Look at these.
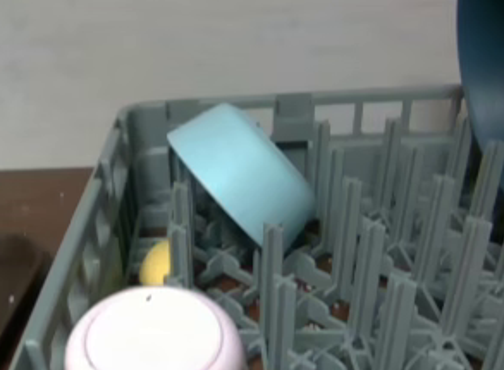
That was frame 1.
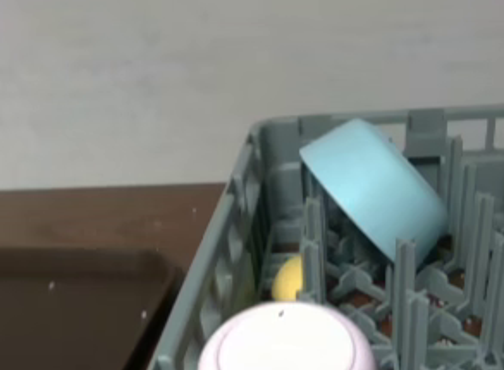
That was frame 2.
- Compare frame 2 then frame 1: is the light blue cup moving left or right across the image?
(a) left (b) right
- a
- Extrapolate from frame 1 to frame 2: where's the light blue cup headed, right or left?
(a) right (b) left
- a
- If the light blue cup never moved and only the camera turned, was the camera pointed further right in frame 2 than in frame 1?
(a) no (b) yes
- a
